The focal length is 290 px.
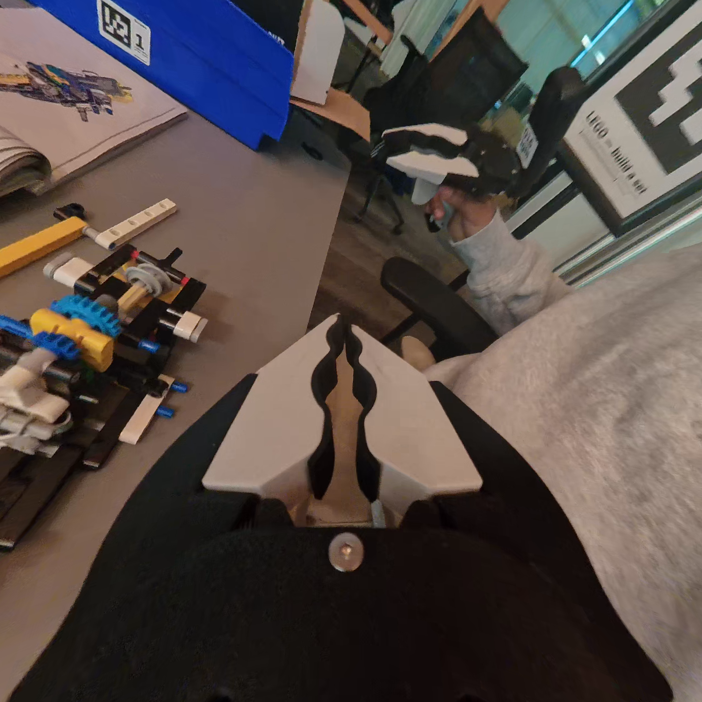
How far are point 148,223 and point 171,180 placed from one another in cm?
6.6

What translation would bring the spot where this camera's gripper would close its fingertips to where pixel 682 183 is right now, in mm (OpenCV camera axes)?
(520, -249, 310)

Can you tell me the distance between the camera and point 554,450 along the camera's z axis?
19.0 cm

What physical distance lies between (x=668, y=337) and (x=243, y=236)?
0.33 m

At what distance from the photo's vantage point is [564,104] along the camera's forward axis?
0.27 m

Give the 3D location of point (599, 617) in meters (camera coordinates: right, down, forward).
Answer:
(0.039, 0.042, 0.046)

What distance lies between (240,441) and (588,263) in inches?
125.76

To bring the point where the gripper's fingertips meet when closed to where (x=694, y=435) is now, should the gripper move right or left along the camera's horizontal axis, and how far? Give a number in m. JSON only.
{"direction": "right", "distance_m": 0.178}

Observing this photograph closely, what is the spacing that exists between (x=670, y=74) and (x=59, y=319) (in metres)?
0.73

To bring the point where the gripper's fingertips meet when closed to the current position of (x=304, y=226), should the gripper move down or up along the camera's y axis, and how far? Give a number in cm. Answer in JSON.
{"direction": "up", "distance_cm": 12.5}

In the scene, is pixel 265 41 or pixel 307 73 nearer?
pixel 265 41

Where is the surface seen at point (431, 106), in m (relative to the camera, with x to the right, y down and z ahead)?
(0.490, -1.489, 1.792)

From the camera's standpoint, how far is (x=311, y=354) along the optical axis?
10.6cm

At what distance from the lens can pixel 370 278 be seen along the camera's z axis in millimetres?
1690

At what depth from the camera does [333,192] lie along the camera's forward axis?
1.343 ft

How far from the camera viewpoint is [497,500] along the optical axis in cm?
6.2

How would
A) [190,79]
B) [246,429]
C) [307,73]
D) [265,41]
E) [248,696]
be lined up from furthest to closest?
[307,73], [190,79], [265,41], [246,429], [248,696]

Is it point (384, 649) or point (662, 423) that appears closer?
point (384, 649)

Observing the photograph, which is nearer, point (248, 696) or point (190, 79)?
point (248, 696)

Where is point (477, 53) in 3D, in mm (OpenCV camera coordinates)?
(716, -1679, 1665)

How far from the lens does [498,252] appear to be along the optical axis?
0.39 m

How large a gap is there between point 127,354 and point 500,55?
2396mm

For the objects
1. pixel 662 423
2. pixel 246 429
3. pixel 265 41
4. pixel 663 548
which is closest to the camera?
pixel 246 429

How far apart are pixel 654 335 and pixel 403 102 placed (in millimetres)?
2248

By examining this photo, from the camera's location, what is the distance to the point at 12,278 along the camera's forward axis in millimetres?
155

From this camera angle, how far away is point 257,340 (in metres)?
0.22

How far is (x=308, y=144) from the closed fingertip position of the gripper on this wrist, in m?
0.41
